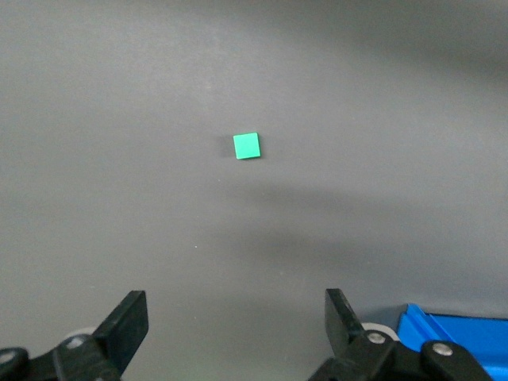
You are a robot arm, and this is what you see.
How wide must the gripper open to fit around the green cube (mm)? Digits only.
37

